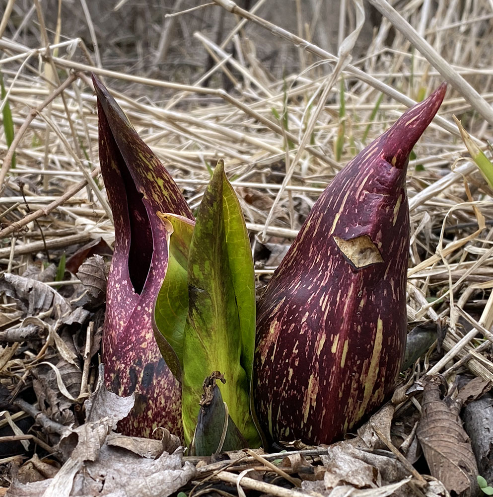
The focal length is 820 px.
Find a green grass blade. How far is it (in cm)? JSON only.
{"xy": [341, 123], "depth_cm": 51.7}
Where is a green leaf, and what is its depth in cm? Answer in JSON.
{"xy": [219, 307], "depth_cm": 25.5}
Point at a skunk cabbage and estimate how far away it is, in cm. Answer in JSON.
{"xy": [340, 297], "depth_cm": 25.1}
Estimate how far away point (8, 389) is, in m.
0.315
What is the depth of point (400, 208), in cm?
25.1
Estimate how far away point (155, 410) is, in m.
0.268
